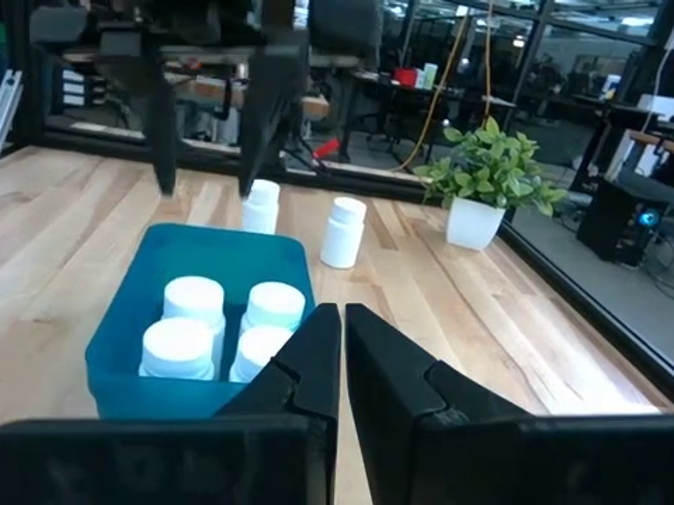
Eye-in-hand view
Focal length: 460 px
- Can you tell how far the bottle at column 340, row 251 is from the camera? Round it.
- 49 centimetres
- 9.4 centimetres wide hole, the white pot pass or not
- yes
- Please estimate the real-world length of the bottle at column 340, row 251, taking its longest visible dimension. Round it.
- 8 centimetres
- The bottle at column 340, row 251 — how wide is it in reality? Round it.
- 4 centimetres
- Distance of the bottle at column 340, row 251 relative to the white pot at column 473, row 219? Round it.
- 21 centimetres
